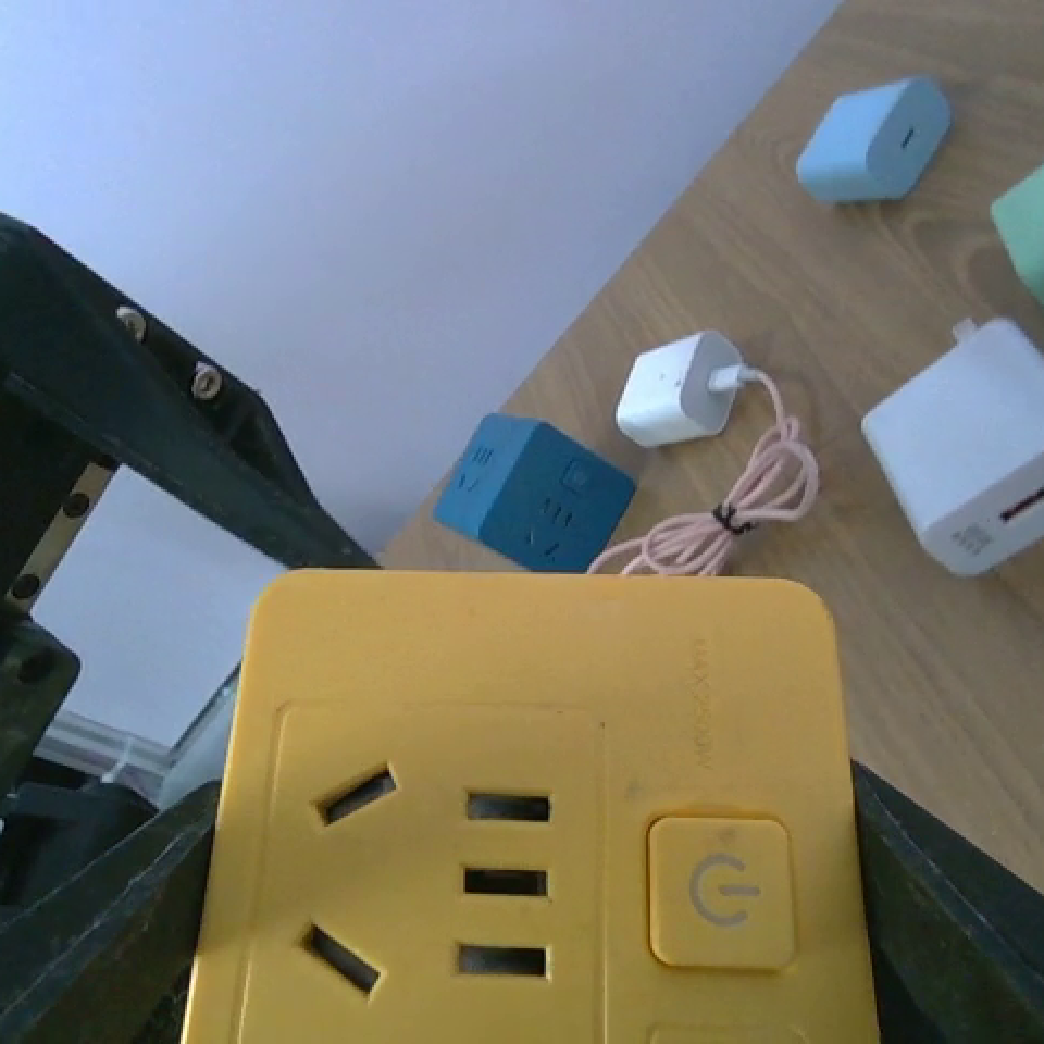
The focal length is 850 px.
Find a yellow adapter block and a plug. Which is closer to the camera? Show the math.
Yellow adapter block: at (536, 810), depth ≈ 7.8 cm
Plug: at (990, 451), depth ≈ 21.4 cm
Comparison: 7.8 < 21.4
Closer: yellow adapter block
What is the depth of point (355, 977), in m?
0.074
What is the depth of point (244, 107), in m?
0.488
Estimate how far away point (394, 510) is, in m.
0.664
